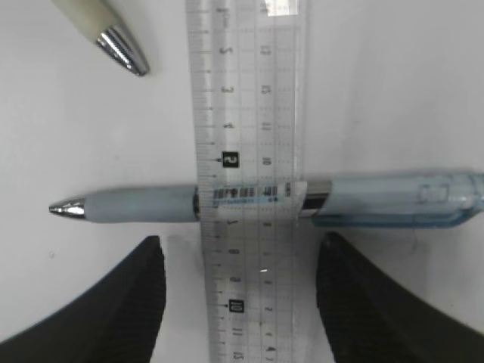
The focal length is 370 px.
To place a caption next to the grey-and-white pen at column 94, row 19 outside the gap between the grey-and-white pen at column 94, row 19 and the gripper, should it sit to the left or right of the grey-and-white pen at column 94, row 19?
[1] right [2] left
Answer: [2]
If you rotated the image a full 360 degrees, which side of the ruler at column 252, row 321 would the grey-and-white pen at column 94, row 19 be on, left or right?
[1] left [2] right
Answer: [1]
